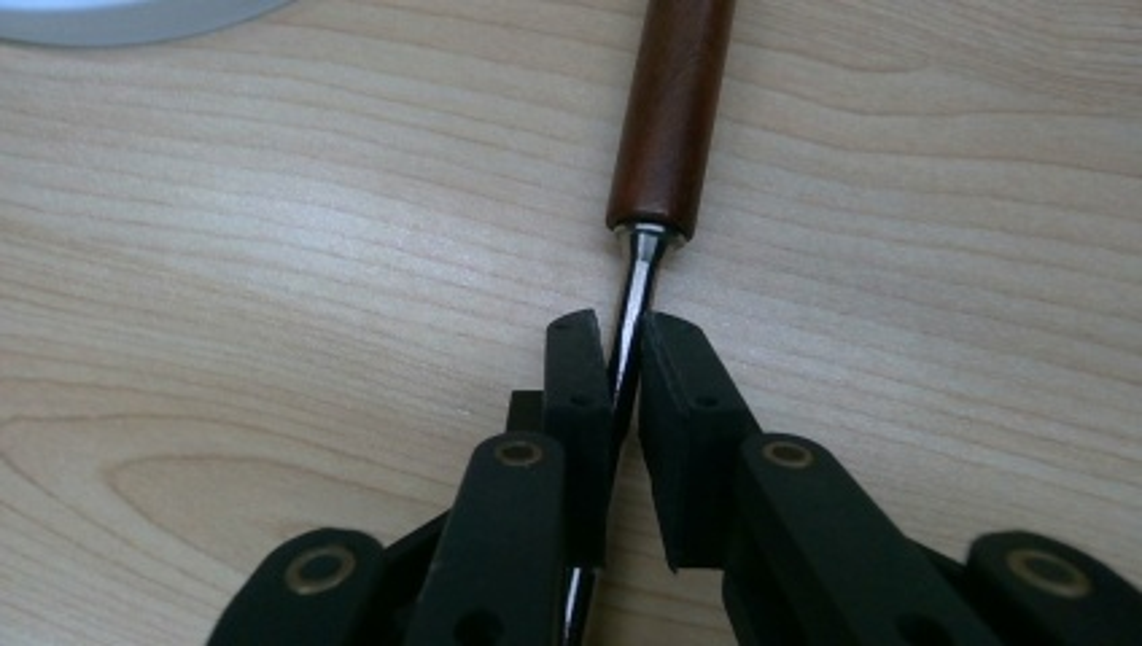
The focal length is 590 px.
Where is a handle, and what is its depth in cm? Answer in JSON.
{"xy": [672, 106], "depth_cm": 9.2}
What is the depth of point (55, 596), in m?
0.117
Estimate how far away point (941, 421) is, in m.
0.116
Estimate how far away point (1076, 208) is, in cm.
12.0
